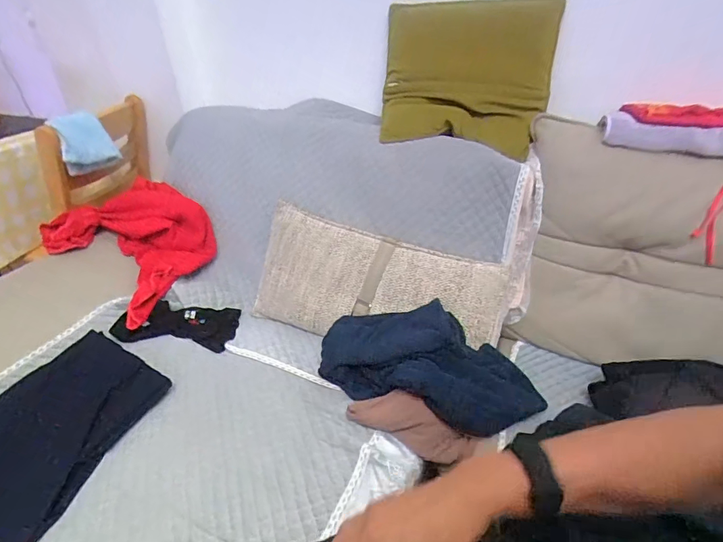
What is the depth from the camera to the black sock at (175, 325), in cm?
110.9
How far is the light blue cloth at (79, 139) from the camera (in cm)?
125.9
